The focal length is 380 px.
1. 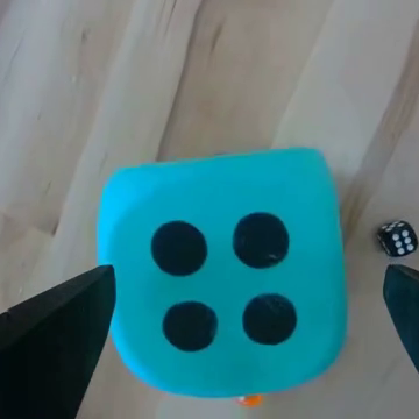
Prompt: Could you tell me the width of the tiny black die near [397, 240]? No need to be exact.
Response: 16 millimetres.

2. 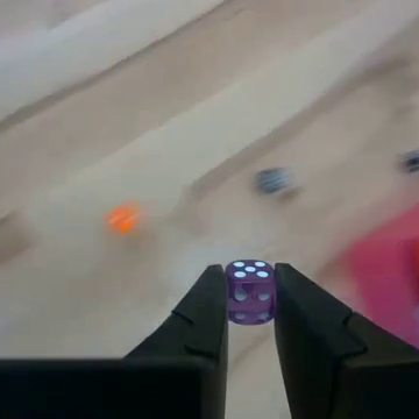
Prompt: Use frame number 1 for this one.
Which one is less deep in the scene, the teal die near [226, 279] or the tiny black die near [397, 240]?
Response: The teal die.

